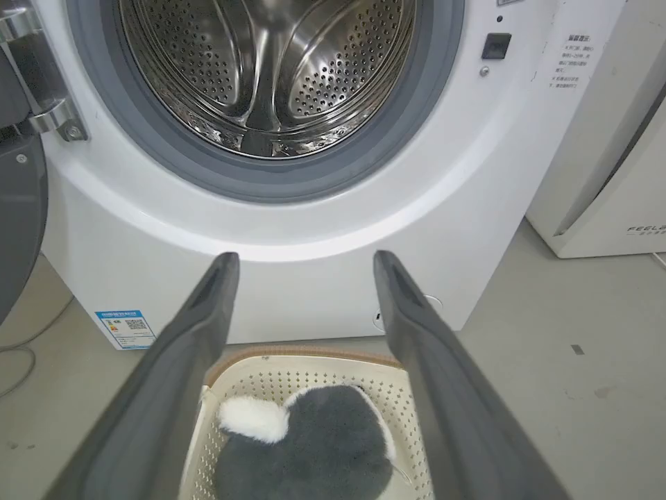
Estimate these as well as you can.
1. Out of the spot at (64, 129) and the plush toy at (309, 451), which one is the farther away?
Looks like the plush toy at (309, 451).
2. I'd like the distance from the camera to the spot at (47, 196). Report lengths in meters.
I'd say 0.316 meters.
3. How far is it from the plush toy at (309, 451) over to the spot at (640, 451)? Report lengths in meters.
Just about 0.509 meters.
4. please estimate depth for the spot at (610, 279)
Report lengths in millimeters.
Maybe 764 millimeters.
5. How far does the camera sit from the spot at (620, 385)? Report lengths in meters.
The camera is 0.590 meters from the spot at (620, 385).
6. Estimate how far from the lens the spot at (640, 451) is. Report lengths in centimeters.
51.2 centimeters, roughly.
